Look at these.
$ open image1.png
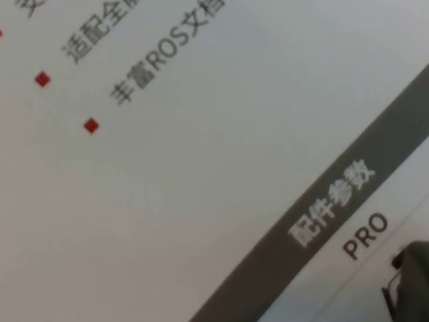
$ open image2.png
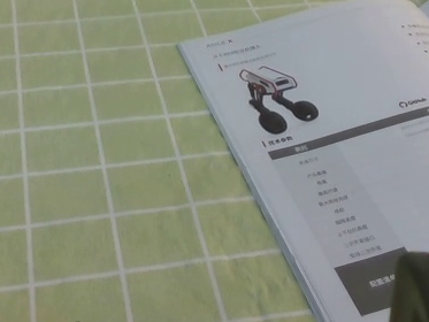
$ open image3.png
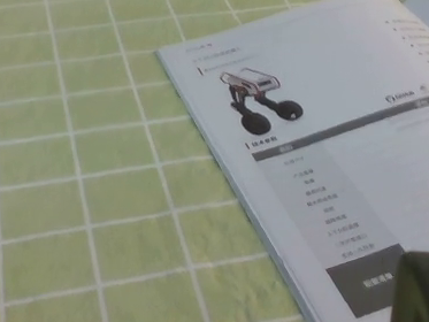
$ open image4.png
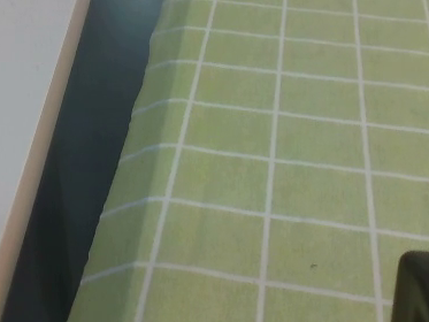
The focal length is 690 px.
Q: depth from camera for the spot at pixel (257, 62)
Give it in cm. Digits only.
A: 42.8
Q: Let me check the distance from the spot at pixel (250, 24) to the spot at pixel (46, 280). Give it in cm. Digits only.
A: 46.1
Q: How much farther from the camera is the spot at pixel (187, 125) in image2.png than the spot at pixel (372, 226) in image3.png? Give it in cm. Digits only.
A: 7.3
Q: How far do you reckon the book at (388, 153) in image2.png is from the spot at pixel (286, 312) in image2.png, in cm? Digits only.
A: 14.2
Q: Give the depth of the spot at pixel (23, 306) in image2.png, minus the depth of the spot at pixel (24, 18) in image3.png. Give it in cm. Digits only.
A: -17.5
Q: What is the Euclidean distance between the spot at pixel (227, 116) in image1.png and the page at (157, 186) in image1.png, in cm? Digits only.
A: 1.8
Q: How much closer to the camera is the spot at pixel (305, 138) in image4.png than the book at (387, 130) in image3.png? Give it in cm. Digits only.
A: 7.8
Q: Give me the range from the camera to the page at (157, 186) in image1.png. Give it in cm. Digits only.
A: 12.1
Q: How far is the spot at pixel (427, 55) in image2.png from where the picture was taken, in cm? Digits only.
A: 53.8
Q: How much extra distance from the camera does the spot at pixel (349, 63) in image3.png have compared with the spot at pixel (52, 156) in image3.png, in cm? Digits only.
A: 7.9
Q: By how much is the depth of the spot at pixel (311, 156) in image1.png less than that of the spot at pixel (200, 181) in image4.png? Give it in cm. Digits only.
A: 21.3
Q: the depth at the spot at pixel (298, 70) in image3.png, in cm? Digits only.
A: 49.9
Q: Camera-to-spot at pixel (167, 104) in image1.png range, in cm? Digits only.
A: 12.1
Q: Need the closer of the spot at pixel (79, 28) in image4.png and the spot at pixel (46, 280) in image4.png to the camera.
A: spot at pixel (79, 28) in image4.png
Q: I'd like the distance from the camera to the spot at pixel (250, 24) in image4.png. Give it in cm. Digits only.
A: 46.2
